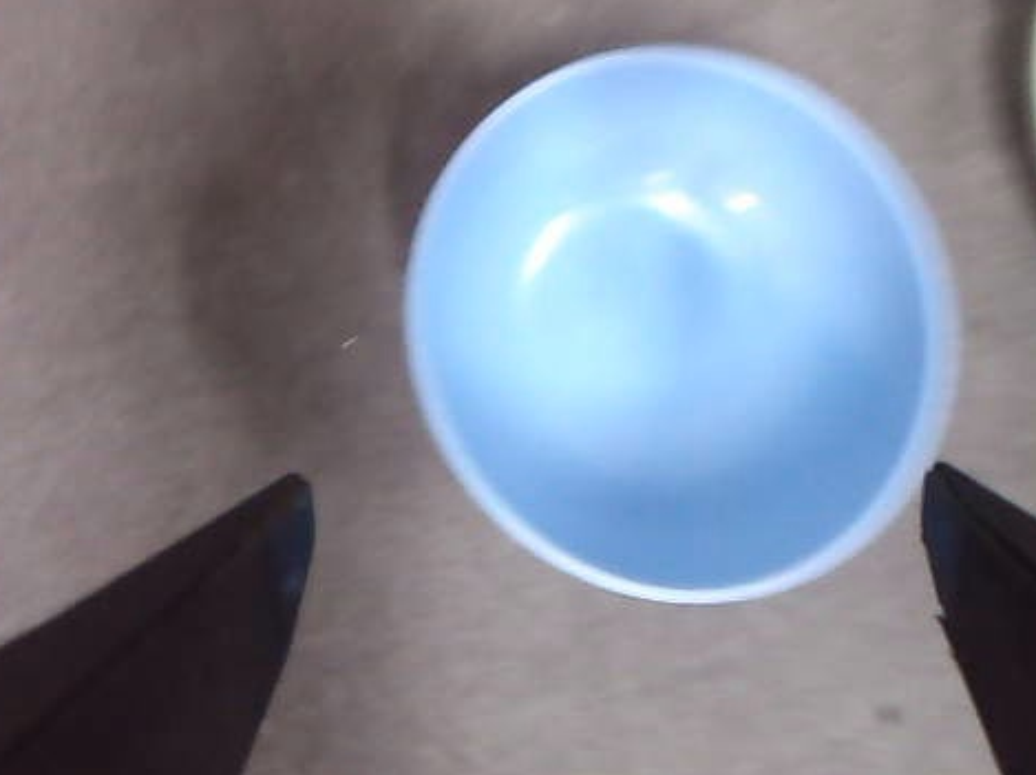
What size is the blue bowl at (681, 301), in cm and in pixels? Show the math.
Real span ≈ 13.4 cm
Edges: (681, 47), (681, 601)
Apparent span = 601 - 47 = 554 px
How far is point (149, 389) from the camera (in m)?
0.263
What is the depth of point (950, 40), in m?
0.328
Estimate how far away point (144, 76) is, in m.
0.275
